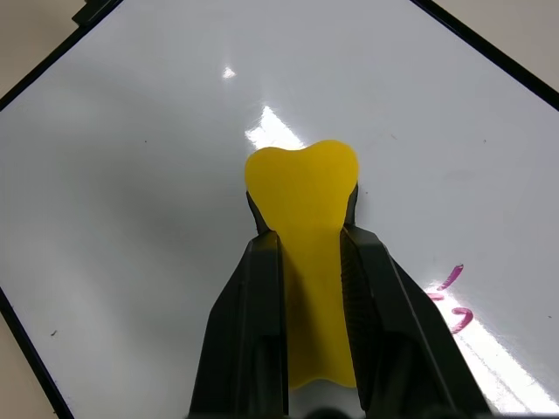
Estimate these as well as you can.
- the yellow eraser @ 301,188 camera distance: 10 cm.
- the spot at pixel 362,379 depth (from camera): 7 cm.
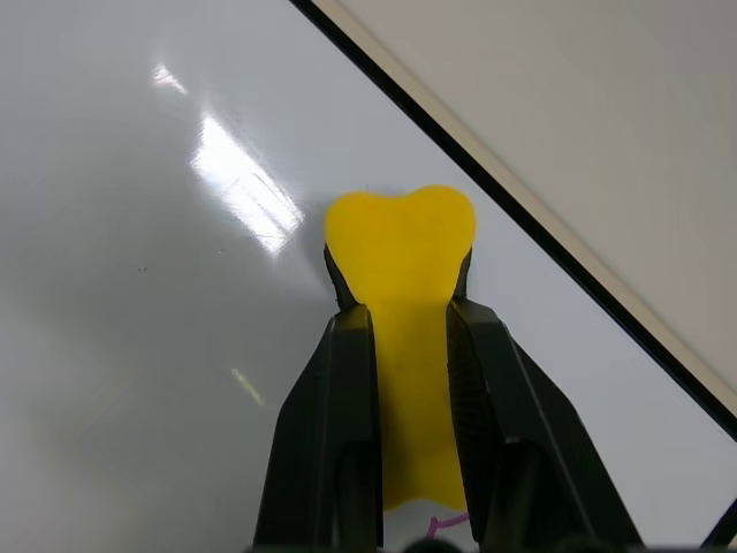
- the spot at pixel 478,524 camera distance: 7 cm.
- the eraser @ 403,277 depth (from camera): 10 cm.
